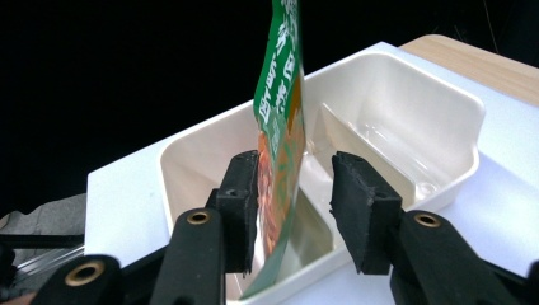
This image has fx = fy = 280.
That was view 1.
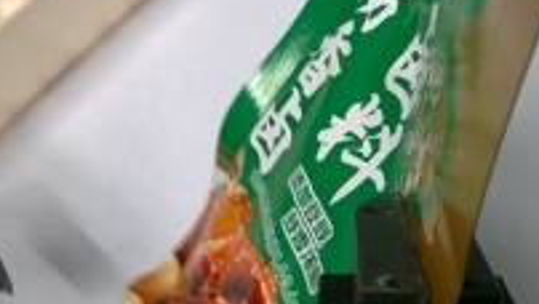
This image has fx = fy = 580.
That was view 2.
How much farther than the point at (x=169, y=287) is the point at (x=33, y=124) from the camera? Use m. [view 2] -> 0.123 meters
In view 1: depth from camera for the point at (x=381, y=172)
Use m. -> 0.235 meters
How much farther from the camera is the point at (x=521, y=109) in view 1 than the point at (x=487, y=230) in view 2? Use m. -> 0.094 meters
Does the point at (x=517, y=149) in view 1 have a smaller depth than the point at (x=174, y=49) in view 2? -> yes
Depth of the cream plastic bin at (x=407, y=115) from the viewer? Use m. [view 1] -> 0.269 meters
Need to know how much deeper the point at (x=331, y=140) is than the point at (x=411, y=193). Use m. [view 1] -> 0.093 meters
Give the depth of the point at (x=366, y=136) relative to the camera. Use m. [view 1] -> 0.315 meters
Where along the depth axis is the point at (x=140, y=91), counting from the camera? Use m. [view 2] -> 0.342 meters
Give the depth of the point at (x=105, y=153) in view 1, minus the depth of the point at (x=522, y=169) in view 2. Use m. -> 0.786 meters
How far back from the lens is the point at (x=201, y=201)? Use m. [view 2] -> 0.269 meters
